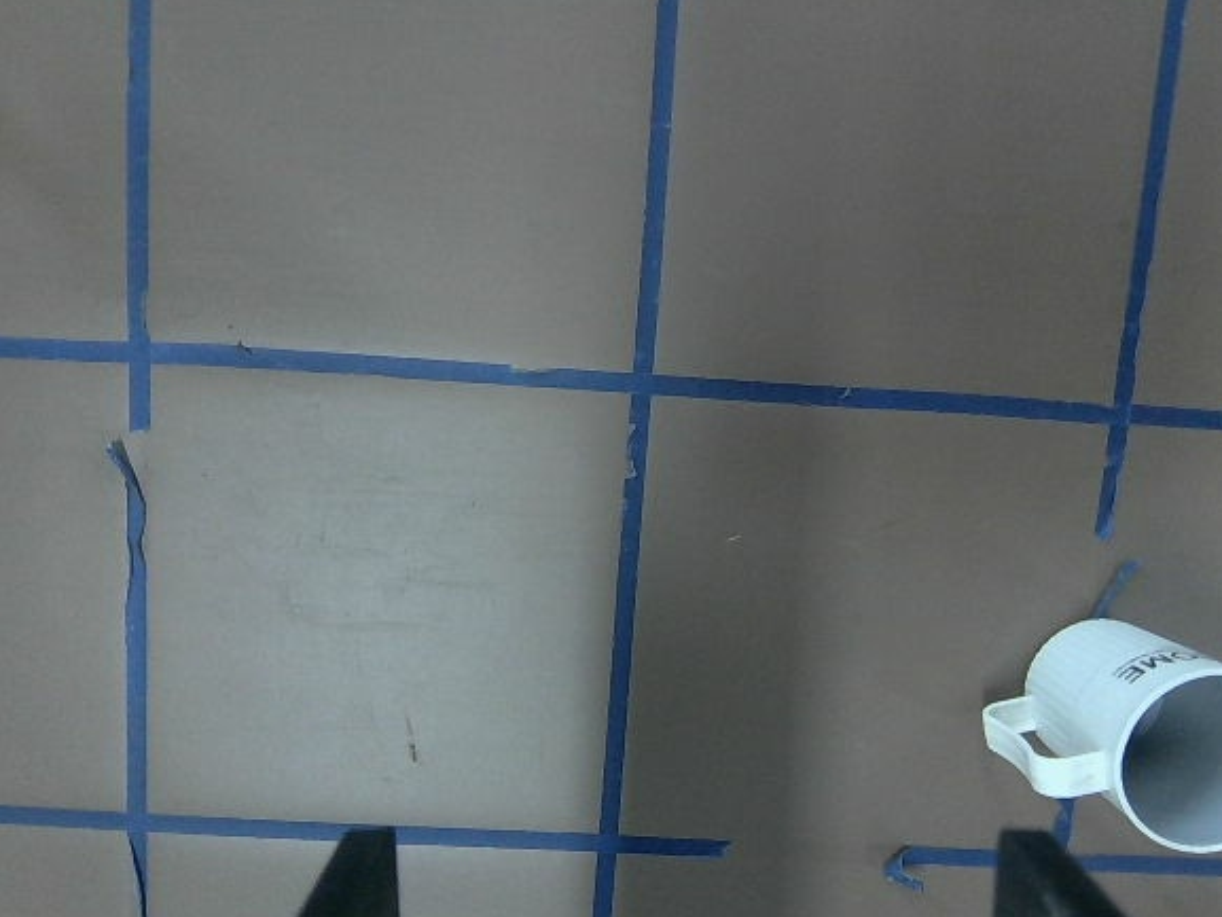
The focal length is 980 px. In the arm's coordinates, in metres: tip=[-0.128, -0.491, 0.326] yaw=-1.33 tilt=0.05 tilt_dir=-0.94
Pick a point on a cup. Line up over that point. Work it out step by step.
Cup: pixel (1212, 721)
Spot straight below the gripper: (611, 554)
Error right in the image ~ 0.279 m
Error up in the image ~ -0.078 m
Image right, in the arm's axes = (cos(yaw), sin(yaw)) = (cos(-1.33), sin(-1.33)) = (0.238, -0.971)
Image up, in the arm's axes = (-sin(yaw), cos(yaw)) = (0.971, 0.238)
Move = error right * image right + error up * image up = 0.279 * (0.238, -0.971) + (-0.078) * (0.971, 0.238) = (-0.009, -0.289) m
Target = tip + move = (-0.128, -0.491) + (-0.009, -0.289) = (-0.137, -0.780) m
Length of the move = sqrt((-0.009)**2 + (-0.289)**2) = 0.289 m
Lined up before moving (within 0.02 m)? 0.289 >= 0.02, so no
